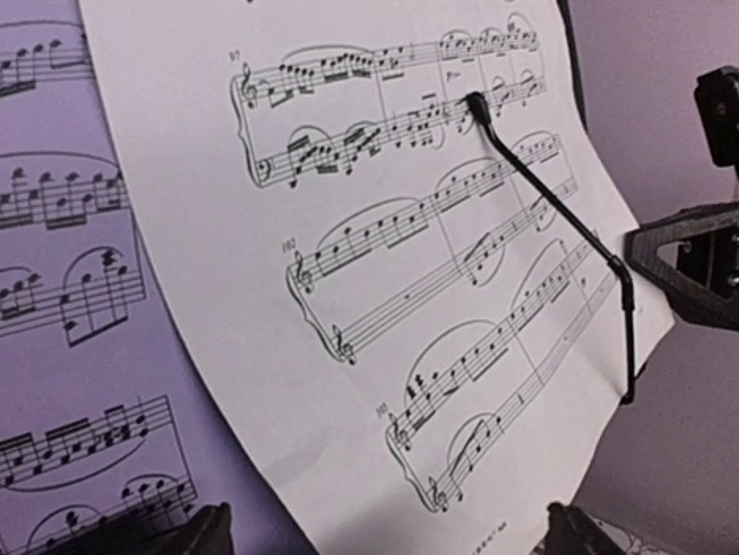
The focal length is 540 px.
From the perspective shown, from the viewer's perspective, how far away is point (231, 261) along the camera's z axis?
11.3cm

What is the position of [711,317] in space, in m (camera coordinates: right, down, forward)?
(0.174, 0.021, 0.236)

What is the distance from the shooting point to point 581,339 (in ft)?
0.624

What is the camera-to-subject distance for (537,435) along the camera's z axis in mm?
164

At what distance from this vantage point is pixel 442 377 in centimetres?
14.8

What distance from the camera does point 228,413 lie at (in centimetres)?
11.1

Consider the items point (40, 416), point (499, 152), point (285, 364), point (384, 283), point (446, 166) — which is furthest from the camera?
point (499, 152)

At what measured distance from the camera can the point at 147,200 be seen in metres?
0.101

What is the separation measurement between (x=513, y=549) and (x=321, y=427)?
74 mm

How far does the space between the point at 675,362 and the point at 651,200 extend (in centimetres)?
20.8

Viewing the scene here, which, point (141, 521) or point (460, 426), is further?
point (460, 426)

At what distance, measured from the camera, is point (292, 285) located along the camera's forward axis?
122 mm

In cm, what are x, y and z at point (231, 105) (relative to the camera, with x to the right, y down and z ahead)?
(-3.1, -3.8, 11.1)

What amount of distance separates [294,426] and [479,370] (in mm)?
63

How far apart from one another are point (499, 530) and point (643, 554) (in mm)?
659

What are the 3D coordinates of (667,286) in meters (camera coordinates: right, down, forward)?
(0.146, 0.005, 0.237)

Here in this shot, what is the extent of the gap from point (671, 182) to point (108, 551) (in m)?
0.653

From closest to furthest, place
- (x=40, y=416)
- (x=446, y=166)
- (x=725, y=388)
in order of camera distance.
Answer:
(x=40, y=416), (x=446, y=166), (x=725, y=388)

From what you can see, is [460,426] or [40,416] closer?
[40,416]

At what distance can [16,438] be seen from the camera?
0.082m

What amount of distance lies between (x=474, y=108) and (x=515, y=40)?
0.154ft

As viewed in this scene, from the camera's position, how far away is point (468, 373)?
15.4 centimetres

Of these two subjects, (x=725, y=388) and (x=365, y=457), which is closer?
(x=365, y=457)
